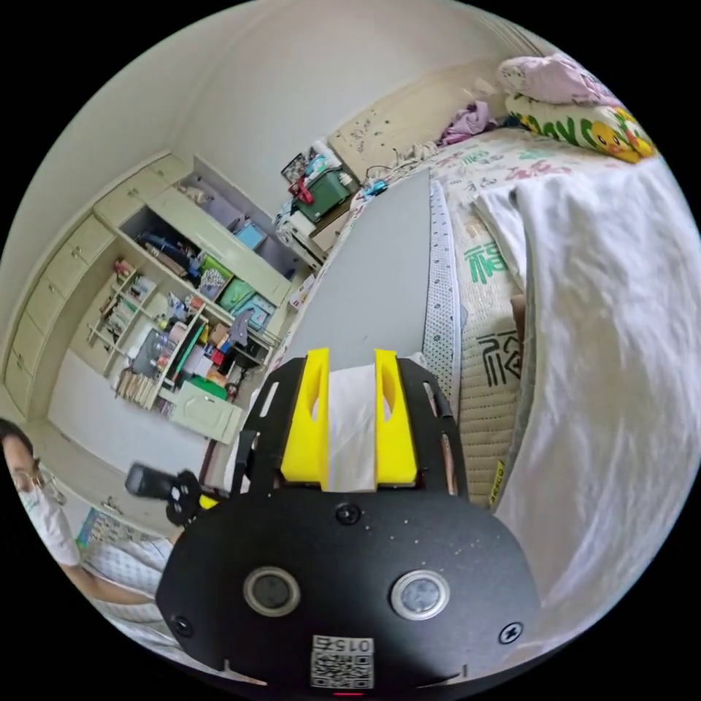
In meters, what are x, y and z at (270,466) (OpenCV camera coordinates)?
(-0.027, 0.037, 0.060)

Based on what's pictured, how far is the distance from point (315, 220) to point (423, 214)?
191.8 centimetres

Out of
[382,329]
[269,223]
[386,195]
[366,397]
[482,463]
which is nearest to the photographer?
[482,463]

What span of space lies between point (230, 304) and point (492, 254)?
2.747m

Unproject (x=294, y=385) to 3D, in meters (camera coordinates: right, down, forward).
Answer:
(-0.025, 0.014, 0.091)

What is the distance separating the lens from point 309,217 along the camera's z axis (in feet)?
6.764

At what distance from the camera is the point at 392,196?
1.018 m

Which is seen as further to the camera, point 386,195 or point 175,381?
point 175,381

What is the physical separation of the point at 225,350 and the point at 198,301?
0.698 m

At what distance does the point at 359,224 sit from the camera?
107.2 cm

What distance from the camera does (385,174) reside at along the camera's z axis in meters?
1.353

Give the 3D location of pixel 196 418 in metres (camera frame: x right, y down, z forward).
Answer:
(-1.745, 0.710, 1.879)

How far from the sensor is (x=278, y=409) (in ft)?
0.262

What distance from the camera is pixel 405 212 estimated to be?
73.4cm

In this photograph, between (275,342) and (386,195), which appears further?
(275,342)

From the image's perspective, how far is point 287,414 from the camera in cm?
7.8

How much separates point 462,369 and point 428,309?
5.97 inches

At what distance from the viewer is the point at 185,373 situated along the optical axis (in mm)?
2018

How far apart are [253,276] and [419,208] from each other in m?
2.498

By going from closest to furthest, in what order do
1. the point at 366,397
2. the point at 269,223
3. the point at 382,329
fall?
the point at 366,397 < the point at 382,329 < the point at 269,223

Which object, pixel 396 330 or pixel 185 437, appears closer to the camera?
pixel 396 330

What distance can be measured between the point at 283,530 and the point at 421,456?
0.049 m

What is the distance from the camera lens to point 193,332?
6.848ft
